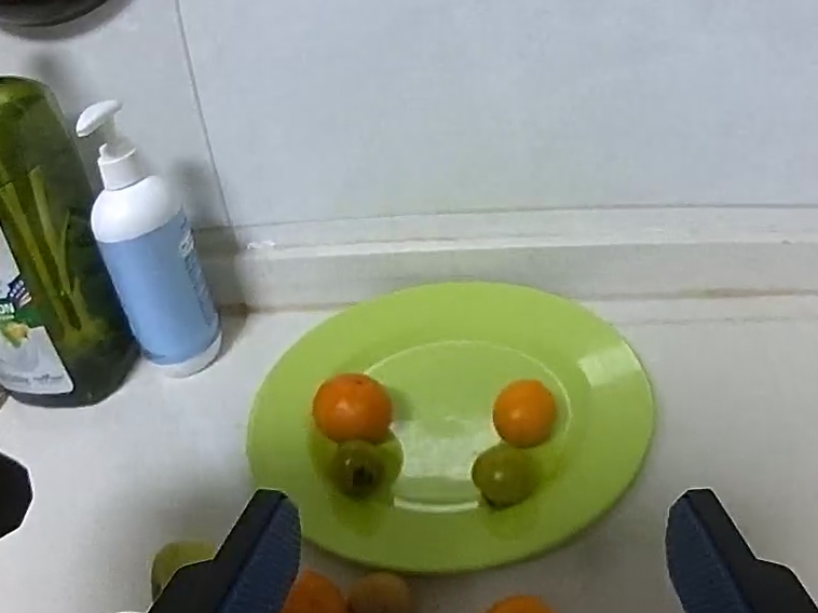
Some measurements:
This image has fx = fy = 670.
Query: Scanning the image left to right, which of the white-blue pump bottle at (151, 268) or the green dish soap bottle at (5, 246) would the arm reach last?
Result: The white-blue pump bottle
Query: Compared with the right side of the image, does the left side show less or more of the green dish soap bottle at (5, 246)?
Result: More
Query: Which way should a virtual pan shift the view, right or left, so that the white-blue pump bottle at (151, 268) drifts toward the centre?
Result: Left
